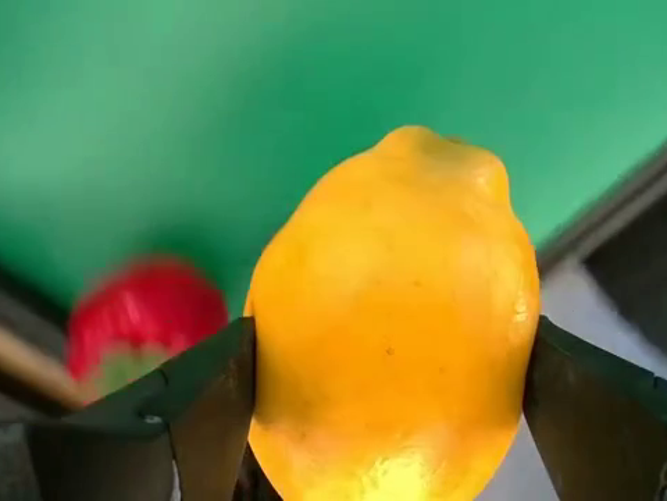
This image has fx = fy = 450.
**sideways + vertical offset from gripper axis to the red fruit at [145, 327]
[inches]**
left by 3.4 / down by 1.4

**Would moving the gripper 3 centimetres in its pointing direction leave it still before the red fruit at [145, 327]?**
yes

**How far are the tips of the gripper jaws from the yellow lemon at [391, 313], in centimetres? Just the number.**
2.6

